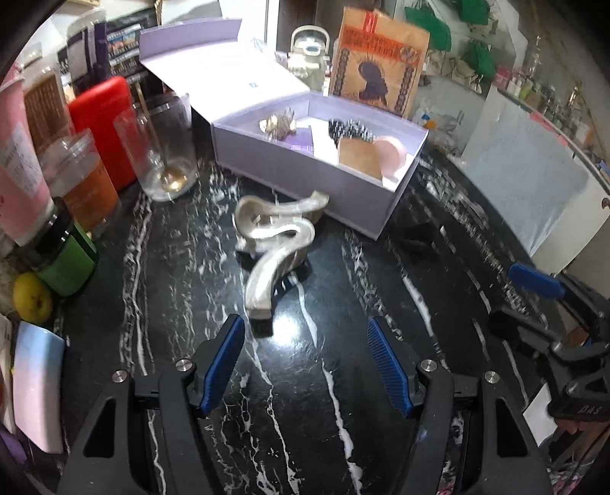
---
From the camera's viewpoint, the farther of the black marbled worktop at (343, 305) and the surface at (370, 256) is the surface at (370, 256).
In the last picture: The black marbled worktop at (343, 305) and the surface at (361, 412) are 8.3 centimeters apart.
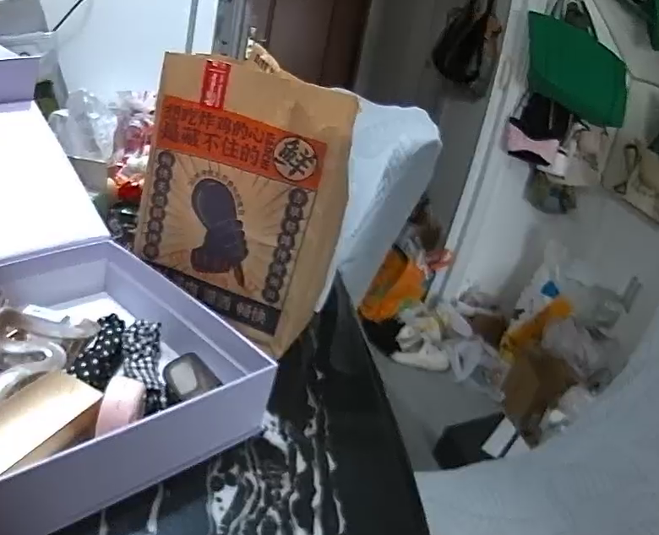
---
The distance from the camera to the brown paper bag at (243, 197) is 40.4 centimeters.
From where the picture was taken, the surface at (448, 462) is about 144.1 centimeters away.
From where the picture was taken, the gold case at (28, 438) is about 23.7 centimeters away.
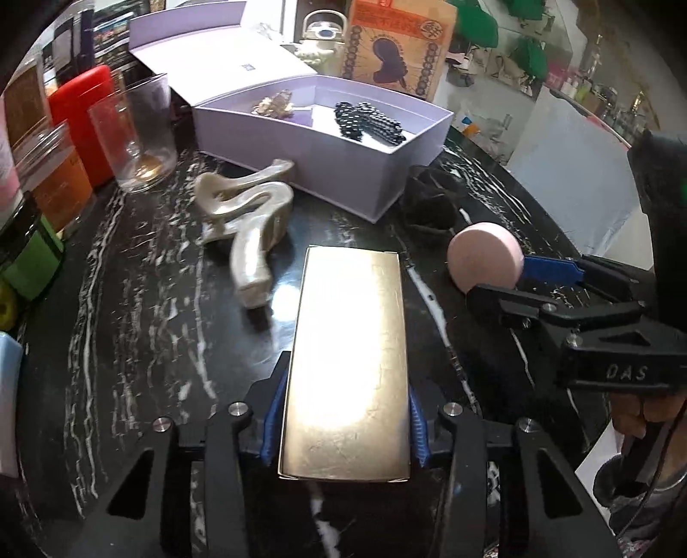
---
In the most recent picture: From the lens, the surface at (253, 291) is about 12.2 centimeters away.
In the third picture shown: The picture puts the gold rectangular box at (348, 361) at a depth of 9.2 centimeters.
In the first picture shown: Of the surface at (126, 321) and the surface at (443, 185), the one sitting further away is the surface at (443, 185).
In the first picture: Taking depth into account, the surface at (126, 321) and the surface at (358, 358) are 18.8 centimeters apart.
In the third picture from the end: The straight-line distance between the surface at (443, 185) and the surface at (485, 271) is 15.8 centimeters.
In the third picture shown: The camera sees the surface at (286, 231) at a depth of 18.0 centimeters.
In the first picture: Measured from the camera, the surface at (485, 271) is 20.9 centimeters away.
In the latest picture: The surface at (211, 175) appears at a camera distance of 13.7 centimeters.
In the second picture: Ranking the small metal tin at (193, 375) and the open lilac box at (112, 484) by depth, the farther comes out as the small metal tin.
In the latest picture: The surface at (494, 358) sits 14.2 centimeters from the camera.
